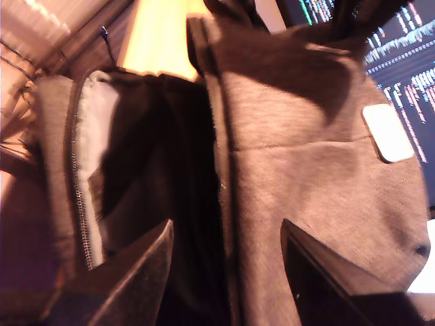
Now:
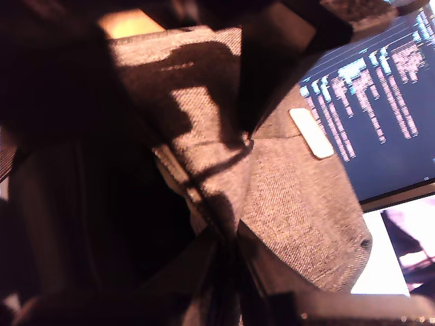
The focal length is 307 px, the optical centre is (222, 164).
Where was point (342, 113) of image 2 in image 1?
[414, 119]
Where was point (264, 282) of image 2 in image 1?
on the gripper
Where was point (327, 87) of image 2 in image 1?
[399, 94]
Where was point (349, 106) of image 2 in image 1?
[421, 113]
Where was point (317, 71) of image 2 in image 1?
[387, 79]
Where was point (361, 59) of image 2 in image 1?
[434, 69]
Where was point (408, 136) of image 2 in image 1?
out of view
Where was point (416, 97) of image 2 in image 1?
out of view
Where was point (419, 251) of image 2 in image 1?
out of view
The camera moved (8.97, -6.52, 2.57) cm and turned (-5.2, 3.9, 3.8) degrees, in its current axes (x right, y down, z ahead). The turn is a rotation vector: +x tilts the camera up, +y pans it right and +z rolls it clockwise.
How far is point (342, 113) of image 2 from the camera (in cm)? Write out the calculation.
Same point in image 1: (414, 119)
Lens distortion: small
Without the rotation = (414, 119) rotated by (5.2, -3.9, -3.8) degrees = (385, 81)
Disparity in x = 385 - 342 = 43 px
Pixels from centre = 385 - 222 = 163 px
Depth = (focal length * move right - pixels from centre * move ahead) / disparity = (307 * 8.97 - 163 * 2.57) / 43 = (2753.79 - 418.91) / 43 = 2334.88 / 43 = 54.3 cm
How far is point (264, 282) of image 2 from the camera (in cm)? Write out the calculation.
Same point in image 1: it moves with the camera, so can't triangulate
Depth by eye ≈ 8.2 cm
